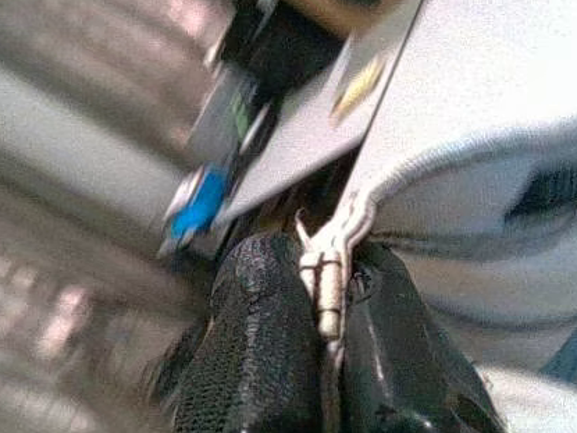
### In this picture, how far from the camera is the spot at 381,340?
6 centimetres.

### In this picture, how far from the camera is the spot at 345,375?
7 centimetres.

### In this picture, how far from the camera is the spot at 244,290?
7 centimetres.

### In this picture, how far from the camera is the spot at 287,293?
7 centimetres.

